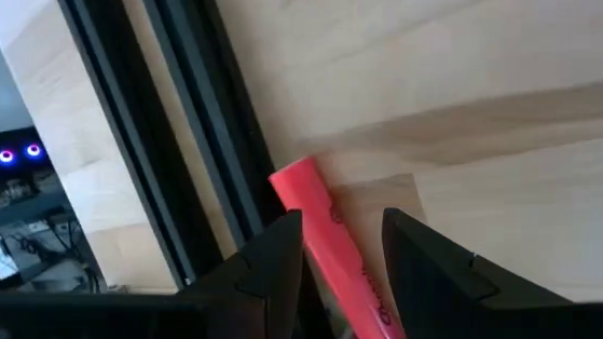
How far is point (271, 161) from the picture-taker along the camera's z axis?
0.509 ft

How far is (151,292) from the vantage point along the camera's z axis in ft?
0.783

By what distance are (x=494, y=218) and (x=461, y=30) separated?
0.063 m

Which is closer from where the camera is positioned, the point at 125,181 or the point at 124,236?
the point at 125,181

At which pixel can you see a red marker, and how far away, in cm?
[328,248], 14.1 cm

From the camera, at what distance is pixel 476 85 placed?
0.109 m

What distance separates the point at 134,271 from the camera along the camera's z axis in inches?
9.49

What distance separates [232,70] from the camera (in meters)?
0.147

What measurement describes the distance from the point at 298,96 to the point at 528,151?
82 mm

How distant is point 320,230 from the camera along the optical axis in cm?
14.1

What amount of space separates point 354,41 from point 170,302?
0.358 ft

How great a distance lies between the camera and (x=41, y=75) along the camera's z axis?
0.723 ft

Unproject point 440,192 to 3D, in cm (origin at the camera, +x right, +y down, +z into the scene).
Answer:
(5.0, 0.8, 12.5)

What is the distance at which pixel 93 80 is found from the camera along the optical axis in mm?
174

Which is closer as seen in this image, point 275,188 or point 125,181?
point 275,188

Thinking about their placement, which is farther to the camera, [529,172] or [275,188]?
[275,188]

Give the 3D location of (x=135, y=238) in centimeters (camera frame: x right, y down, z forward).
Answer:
(-10.8, 4.5, 22.7)

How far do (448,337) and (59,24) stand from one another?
0.239m
